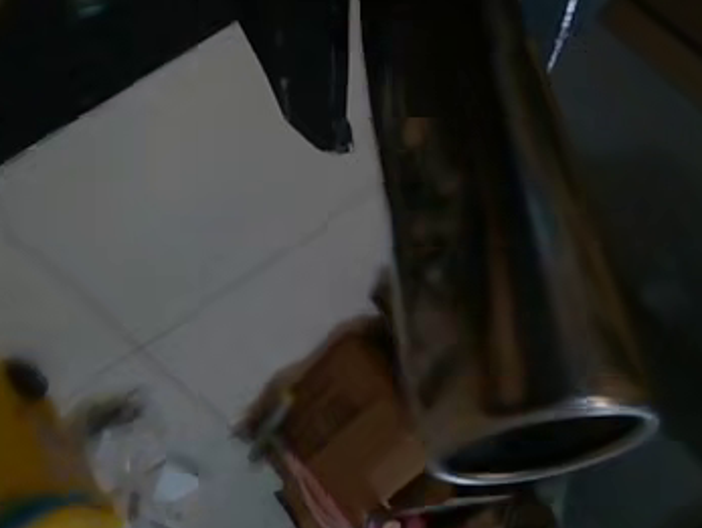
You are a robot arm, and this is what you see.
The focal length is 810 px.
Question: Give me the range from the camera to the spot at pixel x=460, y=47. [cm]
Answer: 6.5 cm

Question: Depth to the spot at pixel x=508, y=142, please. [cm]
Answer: 6.2 cm

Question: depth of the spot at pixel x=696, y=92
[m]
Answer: 0.928 m

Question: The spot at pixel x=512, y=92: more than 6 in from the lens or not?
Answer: No

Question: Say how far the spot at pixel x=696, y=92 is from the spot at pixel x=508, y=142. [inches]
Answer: 38.2 in

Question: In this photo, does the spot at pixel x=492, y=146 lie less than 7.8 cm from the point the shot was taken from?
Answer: Yes

